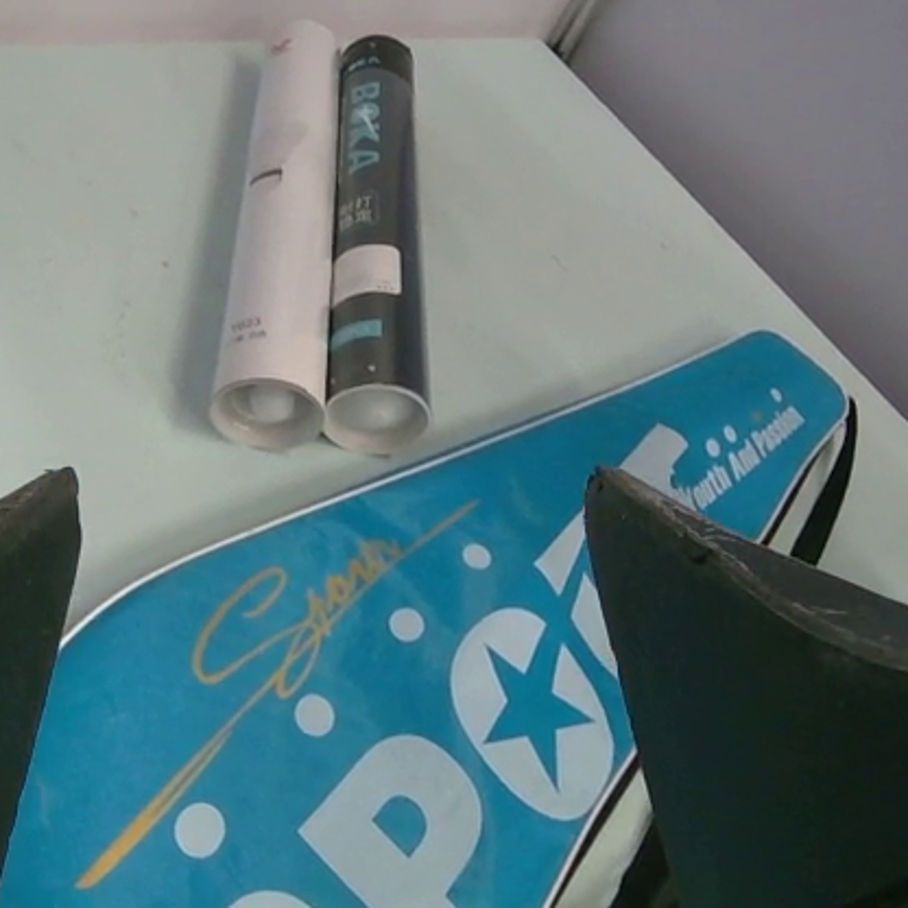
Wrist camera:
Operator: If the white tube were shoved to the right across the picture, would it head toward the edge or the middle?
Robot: The middle.
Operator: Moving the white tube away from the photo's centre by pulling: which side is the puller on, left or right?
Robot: Left.
